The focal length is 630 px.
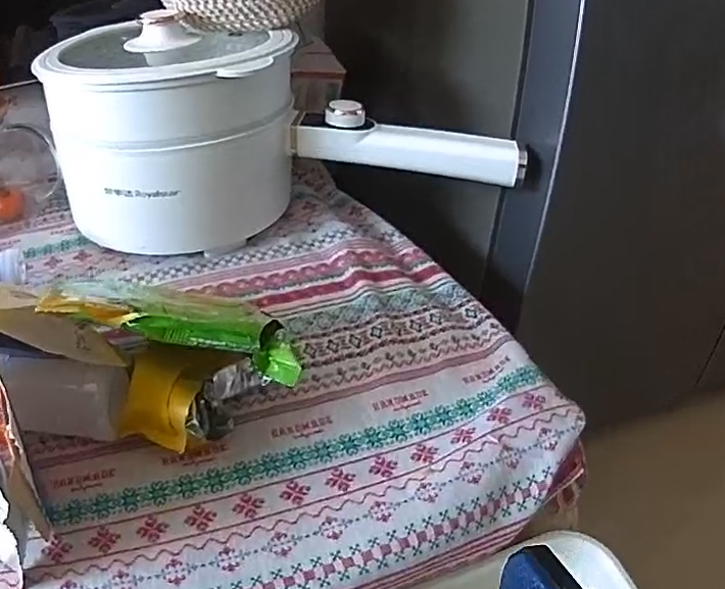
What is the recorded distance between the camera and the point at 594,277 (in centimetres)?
62.8

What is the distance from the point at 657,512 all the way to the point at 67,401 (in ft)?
2.400

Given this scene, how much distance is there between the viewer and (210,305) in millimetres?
356

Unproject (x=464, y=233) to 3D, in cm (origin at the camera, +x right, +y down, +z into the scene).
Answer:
(11.4, -6.9, 69.8)

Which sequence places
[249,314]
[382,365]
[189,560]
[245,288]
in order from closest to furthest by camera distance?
[189,560] < [249,314] < [382,365] < [245,288]

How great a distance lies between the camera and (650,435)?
85.4 cm

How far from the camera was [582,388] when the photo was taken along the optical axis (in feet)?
2.418

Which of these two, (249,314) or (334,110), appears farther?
(334,110)

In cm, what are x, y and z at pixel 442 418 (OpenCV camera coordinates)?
(5.5, 8.1, 41.4)

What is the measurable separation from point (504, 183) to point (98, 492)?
0.415 m

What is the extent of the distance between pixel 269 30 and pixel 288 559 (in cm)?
44.9

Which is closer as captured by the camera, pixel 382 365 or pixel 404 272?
pixel 382 365

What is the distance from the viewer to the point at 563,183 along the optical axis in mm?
541

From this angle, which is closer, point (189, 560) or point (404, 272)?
point (189, 560)

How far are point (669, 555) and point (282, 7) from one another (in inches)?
29.71

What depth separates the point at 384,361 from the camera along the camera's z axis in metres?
0.452

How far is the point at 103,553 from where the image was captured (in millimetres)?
306

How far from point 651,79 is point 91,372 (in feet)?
1.712

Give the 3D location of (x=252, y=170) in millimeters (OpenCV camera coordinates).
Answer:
(-90, -106, 524)

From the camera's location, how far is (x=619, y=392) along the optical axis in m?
0.781

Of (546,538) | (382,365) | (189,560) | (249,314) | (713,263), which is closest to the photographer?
(189,560)

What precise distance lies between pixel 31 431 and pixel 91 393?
6.0cm

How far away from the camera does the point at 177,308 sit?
34.0 centimetres
